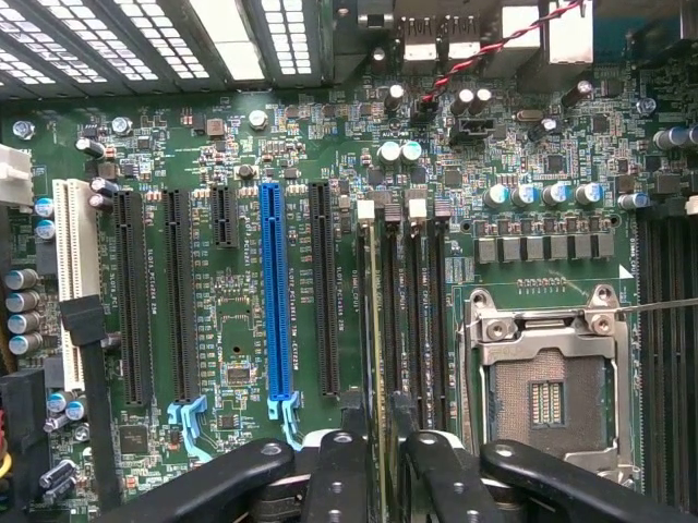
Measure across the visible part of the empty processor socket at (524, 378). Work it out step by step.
Actual size ≈ 7.7 cm
Edges: (460, 378), (629, 378)
Size in pixels = 629 - 460 = 169 px
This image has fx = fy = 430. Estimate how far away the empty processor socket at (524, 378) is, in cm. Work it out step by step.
Depth = focal length · actual size / size in pixels = 430 · 7.7 / 169 = 19.6 cm
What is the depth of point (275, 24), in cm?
13.6
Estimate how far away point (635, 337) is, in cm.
19.2
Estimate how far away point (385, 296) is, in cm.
18.6
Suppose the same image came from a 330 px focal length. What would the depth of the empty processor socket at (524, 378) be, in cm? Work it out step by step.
Depth = focal length · actual size / size in pixels = 330 · 7.7 / 169 = 15.0 cm
